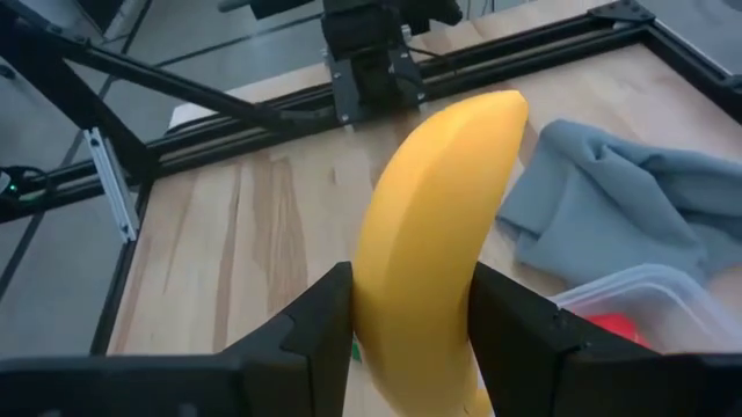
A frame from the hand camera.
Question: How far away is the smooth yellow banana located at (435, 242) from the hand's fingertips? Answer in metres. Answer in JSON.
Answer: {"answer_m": 0.026}

